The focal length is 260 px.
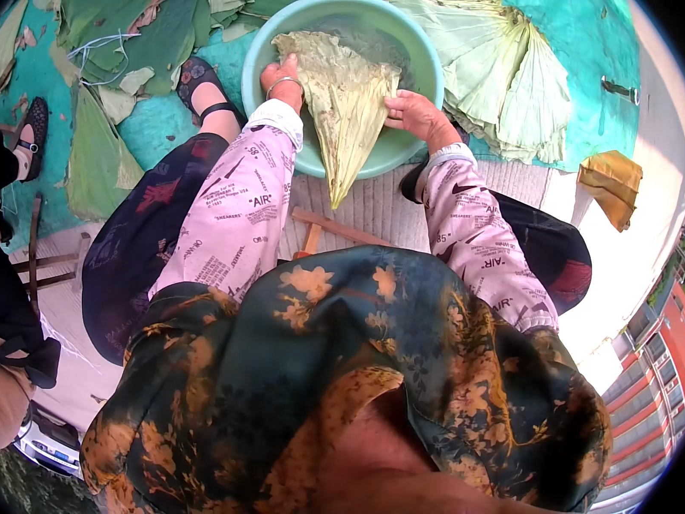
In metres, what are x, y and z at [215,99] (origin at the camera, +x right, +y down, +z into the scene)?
(-0.216, -0.279, 0.359)

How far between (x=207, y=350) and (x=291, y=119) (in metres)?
0.296

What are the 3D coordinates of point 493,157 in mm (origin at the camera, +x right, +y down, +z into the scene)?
(408, -260, 582)

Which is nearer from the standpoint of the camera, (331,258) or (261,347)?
(261,347)

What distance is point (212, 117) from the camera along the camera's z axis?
349mm

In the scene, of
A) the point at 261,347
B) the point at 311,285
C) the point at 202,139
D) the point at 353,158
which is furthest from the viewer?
the point at 353,158

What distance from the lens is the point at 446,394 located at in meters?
0.160

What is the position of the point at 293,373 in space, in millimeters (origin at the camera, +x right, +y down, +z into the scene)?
(-30, 73, 151)

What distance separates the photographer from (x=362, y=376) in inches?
5.42

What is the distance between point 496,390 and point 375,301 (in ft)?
0.402

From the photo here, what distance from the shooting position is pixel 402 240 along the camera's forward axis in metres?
0.724

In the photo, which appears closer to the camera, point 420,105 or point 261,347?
point 261,347

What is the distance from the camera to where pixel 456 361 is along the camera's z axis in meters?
0.176

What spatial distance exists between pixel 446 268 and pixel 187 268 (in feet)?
0.703

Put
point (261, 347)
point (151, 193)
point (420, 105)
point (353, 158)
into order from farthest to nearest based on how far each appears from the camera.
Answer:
point (353, 158) → point (420, 105) → point (151, 193) → point (261, 347)

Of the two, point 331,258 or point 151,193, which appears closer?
point 331,258

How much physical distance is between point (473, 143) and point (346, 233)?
1.343 ft

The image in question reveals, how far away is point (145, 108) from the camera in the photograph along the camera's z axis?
0.349 m

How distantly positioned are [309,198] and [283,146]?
296 mm

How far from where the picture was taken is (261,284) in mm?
185

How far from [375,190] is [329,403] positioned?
1.771 feet

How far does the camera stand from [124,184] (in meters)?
0.367

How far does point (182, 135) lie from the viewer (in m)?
0.419
